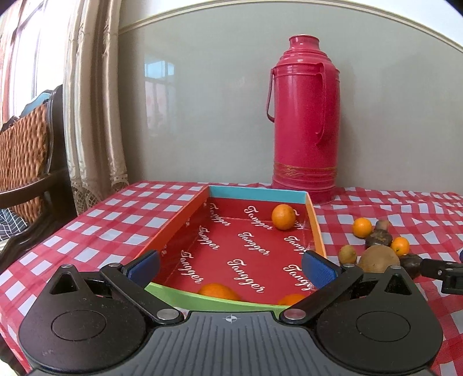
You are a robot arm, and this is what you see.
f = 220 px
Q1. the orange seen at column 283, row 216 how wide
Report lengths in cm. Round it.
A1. ~4 centimeters

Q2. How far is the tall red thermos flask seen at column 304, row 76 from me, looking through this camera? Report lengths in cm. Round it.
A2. ~34 centimeters

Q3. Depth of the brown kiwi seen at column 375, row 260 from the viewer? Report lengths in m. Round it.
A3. ~0.19 meters

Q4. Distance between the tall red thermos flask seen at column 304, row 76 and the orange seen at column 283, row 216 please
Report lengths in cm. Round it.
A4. ~26 centimeters

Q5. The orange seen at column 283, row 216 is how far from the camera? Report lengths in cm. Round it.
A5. ~32 centimeters

